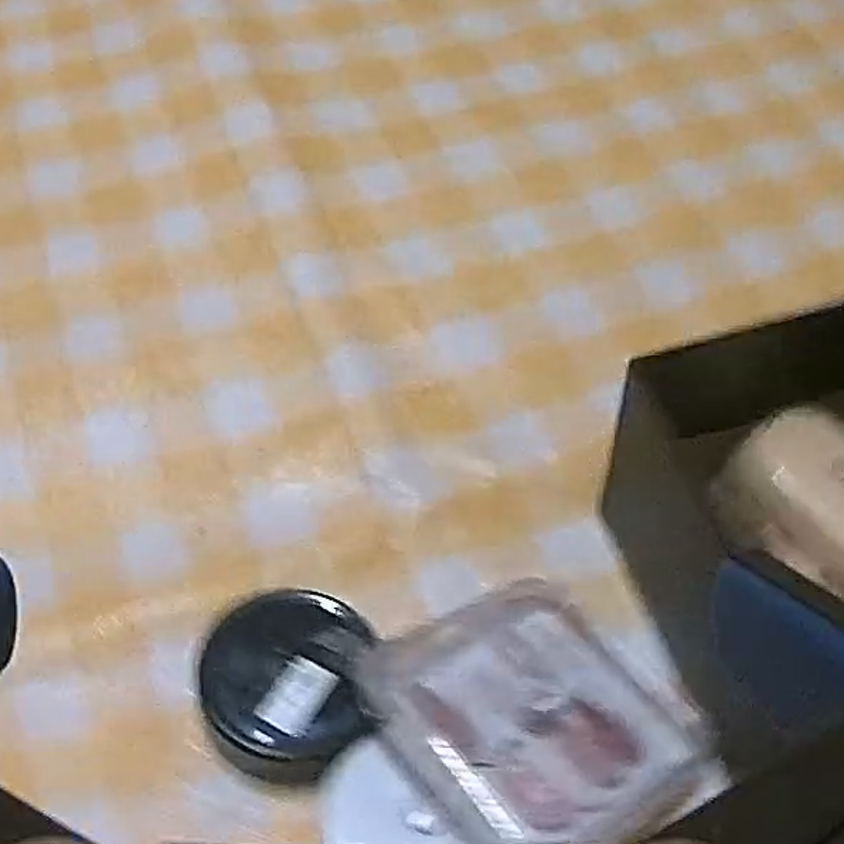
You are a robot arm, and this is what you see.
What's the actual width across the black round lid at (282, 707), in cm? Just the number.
4.1
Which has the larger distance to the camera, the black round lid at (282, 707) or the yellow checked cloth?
yellow checked cloth
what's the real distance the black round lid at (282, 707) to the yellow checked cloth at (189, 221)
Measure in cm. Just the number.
18.5
